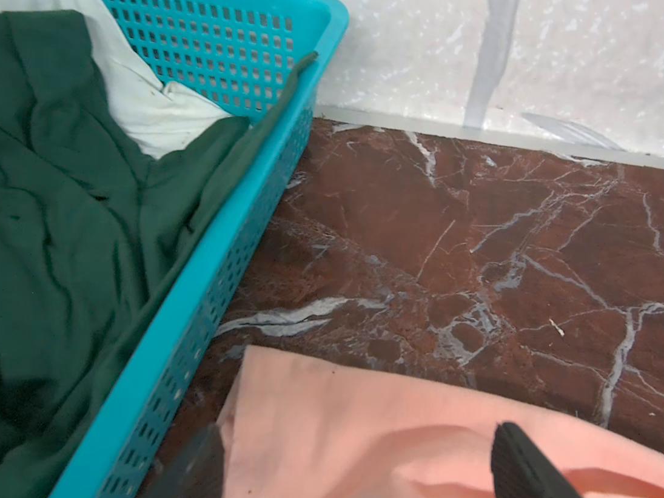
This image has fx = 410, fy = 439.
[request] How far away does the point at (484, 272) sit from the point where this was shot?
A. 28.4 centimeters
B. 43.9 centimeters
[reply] A.
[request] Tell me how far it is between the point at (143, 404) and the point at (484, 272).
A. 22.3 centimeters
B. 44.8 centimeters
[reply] A.
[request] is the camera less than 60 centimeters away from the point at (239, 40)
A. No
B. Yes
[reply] B.
